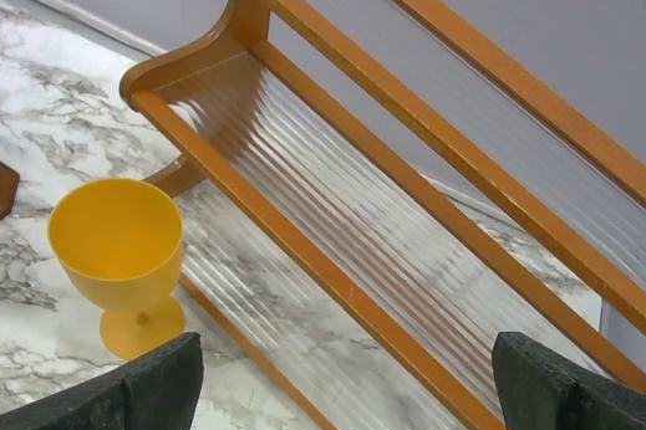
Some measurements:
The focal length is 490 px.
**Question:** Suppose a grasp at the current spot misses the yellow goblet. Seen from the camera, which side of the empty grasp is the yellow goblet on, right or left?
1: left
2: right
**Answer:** 1

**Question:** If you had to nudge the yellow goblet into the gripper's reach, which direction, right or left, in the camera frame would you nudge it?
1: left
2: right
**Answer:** 2

